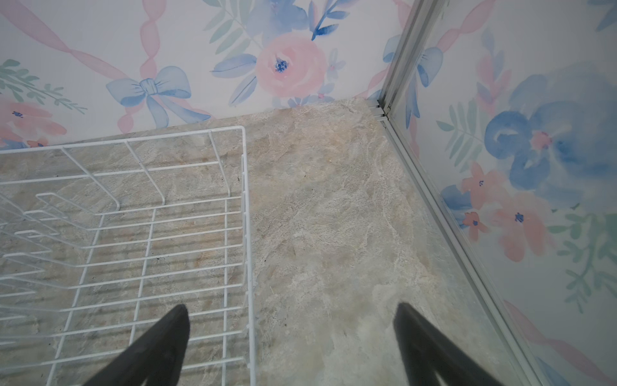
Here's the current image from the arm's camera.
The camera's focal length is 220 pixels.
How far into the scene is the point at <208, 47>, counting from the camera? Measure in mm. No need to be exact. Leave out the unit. 377
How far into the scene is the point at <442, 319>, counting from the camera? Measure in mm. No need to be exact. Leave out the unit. 288
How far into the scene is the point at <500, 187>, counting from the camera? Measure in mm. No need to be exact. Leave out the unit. 320
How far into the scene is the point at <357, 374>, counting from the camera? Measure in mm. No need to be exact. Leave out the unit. 261
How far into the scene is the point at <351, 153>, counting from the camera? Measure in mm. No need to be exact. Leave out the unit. 425
